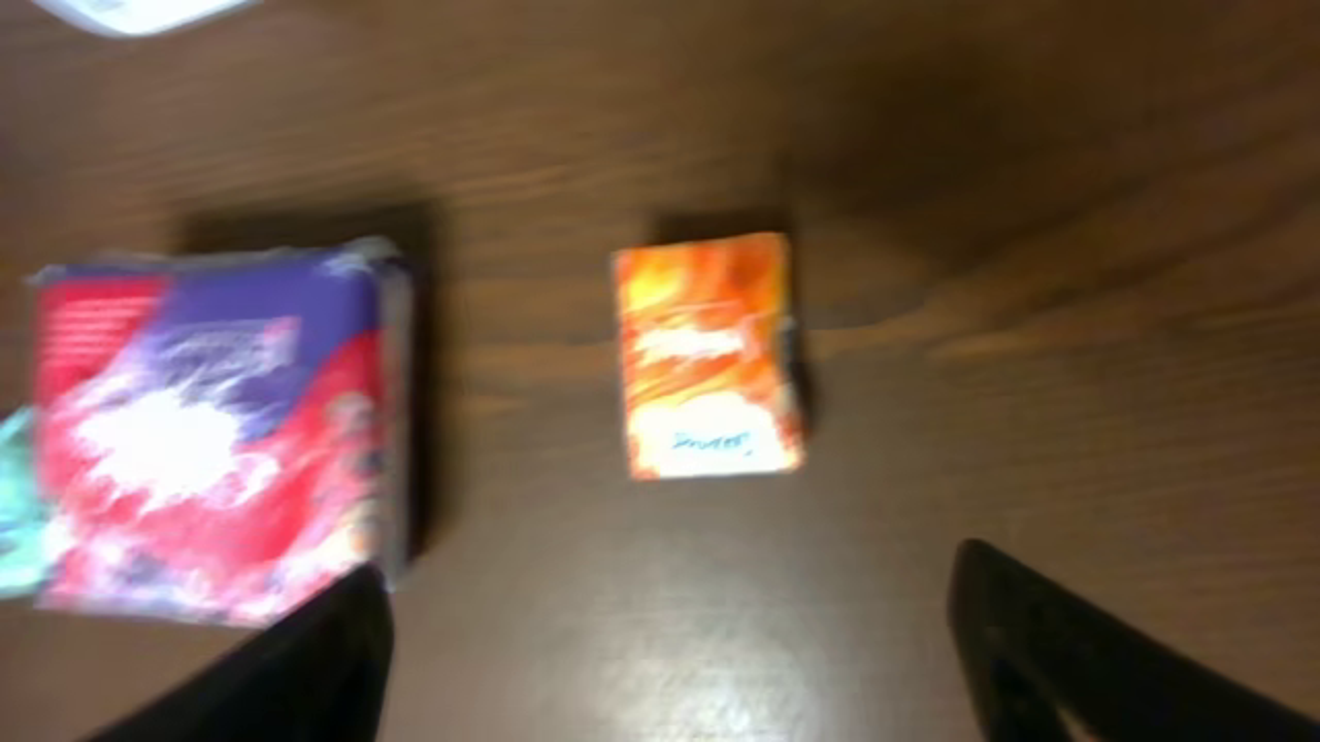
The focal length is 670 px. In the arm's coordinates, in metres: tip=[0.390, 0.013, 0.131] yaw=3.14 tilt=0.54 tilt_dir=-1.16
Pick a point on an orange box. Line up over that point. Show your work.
Orange box: at (712, 419)
Where the gripper would land: (750, 495)
Error right in the picture ≈ -0.008 m
Error up in the picture ≈ 0.026 m
Picture right, in the arm's axes = (cos(yaw), sin(yaw)) = (cos(3.14), sin(3.14)) = (-1.000, 0.002)
Picture up, in the arm's axes = (-sin(yaw), cos(yaw)) = (-0.002, -1.000)
Move = error right * picture right + error up * picture up = -0.008 * (-1.000, 0.002) + 0.026 * (-0.002, -1.000) = (0.008, -0.026) m
Goal = tip + move = (0.390, 0.013) + (0.008, -0.026) = (0.398, -0.013) m
Distance to move = sqrt(0.008^2 + (-0.026)^2) = 0.027 m
Lined up before moving (within 0.02 m)? 0.027 >= 0.02, so no
